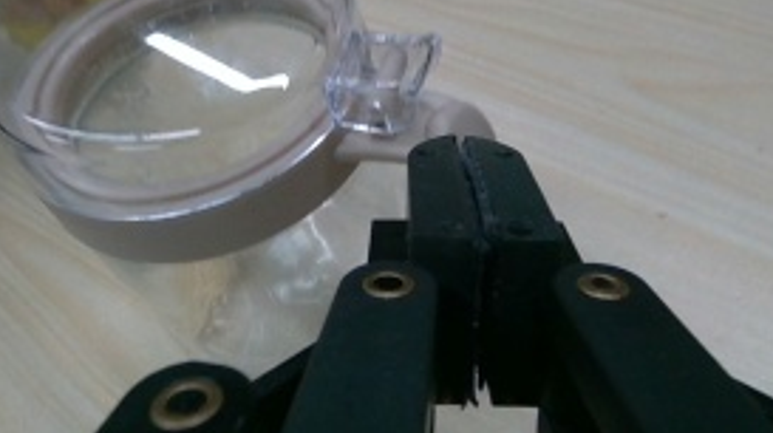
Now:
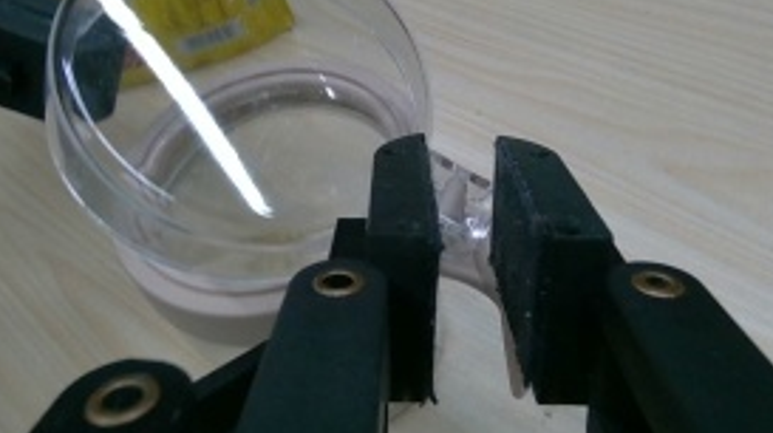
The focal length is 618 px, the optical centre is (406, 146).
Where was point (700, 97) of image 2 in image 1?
[668, 16]
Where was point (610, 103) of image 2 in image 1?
[575, 26]
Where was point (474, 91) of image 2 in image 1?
[433, 22]
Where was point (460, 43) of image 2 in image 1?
out of view
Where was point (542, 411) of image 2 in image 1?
hidden
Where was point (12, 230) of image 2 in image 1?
out of view
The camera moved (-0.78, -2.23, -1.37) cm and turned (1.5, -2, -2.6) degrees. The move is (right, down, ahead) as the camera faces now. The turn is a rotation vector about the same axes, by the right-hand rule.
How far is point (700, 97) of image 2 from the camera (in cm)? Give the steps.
In image 1: (668, 16)
Lens distortion: small
With the camera's turn undone = (668, 16) rotated by (-1.5, 2, 2.6) degrees = (698, 44)
Parallax in y = 44 − 97 = -53 px
Pixels from centre = 44 − 146 = -102 px
Depth = (focal length × move down − pixels from centre × move ahead) ÷ parallax = (618 × (-2.23) − (-102) × (-1.37)) ÷ (-53) = (-1378.14 − 139.74) ÷ (-53) = -1517.88 ÷ (-53) = 28.6 cm
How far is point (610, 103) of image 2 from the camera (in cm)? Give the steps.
In image 1: (575, 26)
Lens distortion: small
With the camera's turn undone = (575, 26) rotated by (-1.5, 2, 2.6) degrees = (603, 50)
Parallax in y = 50 − 103 = -53 px
Pixels from centre = 50 − 146 = -96 px
Depth = (focal length × move down − pixels from centre × move ahead) ÷ parallax = (618 × (-2.23) − (-96) × (-1.37)) ÷ (-53) = (-1378.14 − 131.52) ÷ (-53) = -1509.66 ÷ (-53) = 28.5 cm
